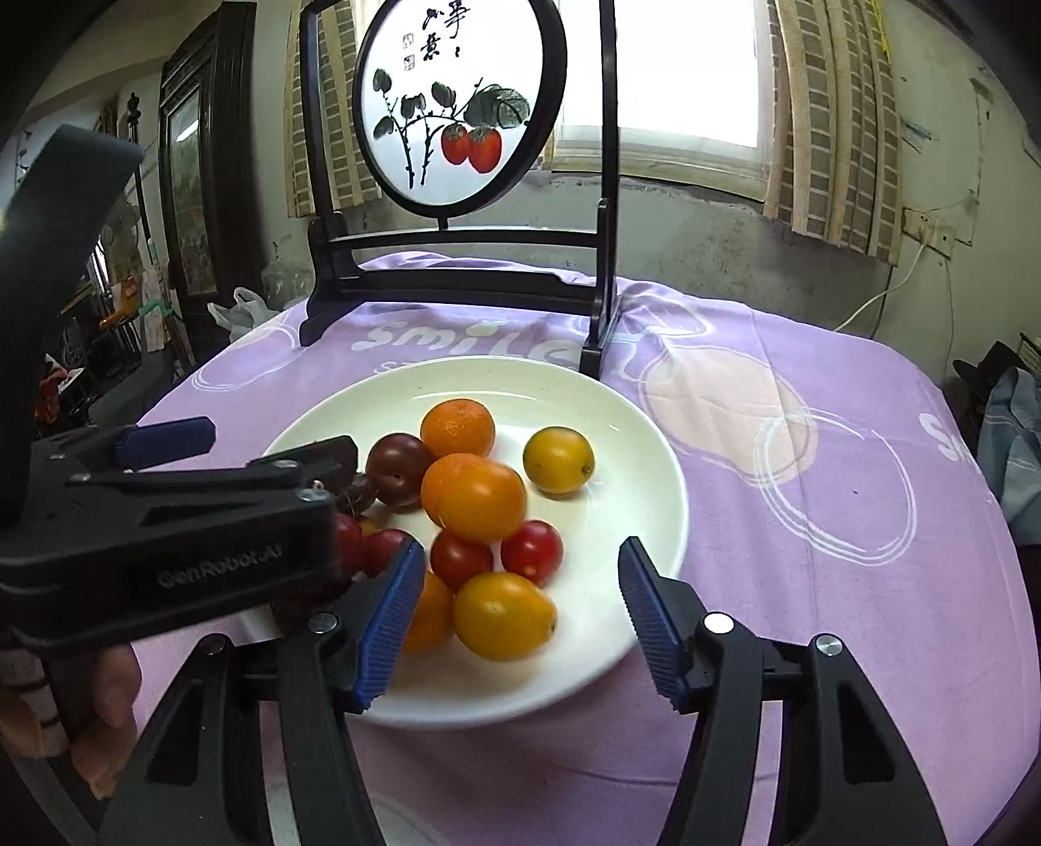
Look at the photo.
Q1. What's the minimum gripper opening that fits around the blurred orange fruit at (x=482, y=498)? Answer in inches. Answer in a sentence. It may not be in the frame, in which case answer 'NOT_FOUND'.
A1. Measured across, the blurred orange fruit at (x=482, y=498) comes to 1.4 inches.

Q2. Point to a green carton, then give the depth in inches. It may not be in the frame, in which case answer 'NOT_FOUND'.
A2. NOT_FOUND

